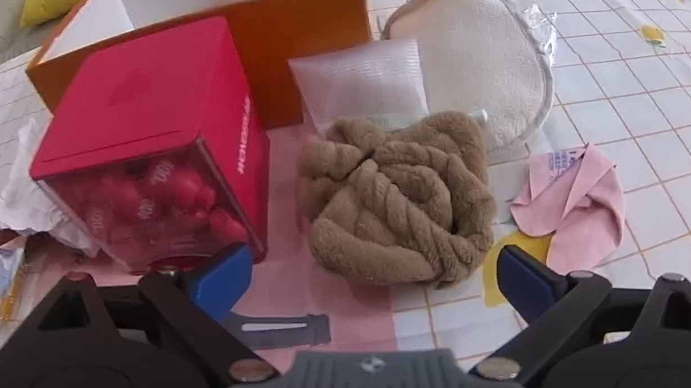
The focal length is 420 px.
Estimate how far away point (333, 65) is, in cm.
27.8
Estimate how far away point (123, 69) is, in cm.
22.6
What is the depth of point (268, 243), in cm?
27.2
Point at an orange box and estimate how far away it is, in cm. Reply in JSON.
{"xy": [287, 5], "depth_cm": 26.3}
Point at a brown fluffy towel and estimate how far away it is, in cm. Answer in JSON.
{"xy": [402, 205], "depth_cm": 21.4}
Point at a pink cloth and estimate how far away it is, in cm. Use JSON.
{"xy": [571, 195], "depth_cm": 25.7}
